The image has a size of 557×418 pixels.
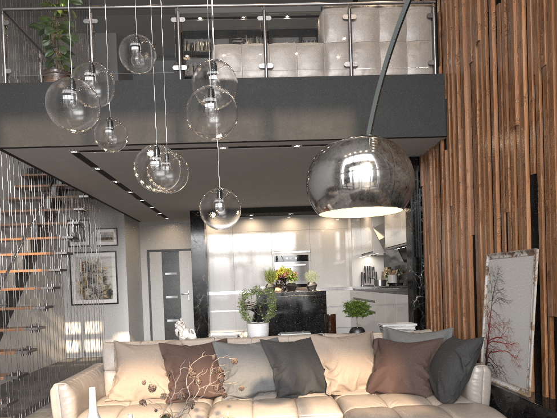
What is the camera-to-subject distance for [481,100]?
430 centimetres

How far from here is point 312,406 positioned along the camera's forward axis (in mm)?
3442

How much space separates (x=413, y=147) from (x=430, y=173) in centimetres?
33

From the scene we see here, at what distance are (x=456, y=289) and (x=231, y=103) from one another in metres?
3.25

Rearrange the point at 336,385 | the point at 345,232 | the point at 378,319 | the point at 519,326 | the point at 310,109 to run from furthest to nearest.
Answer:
the point at 345,232
the point at 378,319
the point at 310,109
the point at 336,385
the point at 519,326

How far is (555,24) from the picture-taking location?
334cm

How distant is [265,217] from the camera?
9.62 meters

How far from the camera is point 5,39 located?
5.07 metres

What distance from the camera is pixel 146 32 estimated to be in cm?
513

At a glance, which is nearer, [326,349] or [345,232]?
[326,349]

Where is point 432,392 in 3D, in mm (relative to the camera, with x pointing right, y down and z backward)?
(1160, 1369, -3588)

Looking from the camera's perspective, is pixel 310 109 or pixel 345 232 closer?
pixel 310 109

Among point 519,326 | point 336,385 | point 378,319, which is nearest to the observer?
point 519,326

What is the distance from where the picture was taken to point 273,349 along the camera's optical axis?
3.97 m

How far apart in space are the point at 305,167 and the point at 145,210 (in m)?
3.99

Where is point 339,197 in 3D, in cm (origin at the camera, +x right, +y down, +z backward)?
(17, -3, -140)

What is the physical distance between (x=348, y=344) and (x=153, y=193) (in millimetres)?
4415

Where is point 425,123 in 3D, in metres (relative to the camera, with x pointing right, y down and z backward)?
(1.42, -0.81, -5.05)

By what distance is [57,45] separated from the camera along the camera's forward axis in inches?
200

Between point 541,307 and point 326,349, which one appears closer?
point 541,307

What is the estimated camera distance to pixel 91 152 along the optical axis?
5.14 metres

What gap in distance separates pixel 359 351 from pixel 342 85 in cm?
257

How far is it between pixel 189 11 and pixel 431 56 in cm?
495
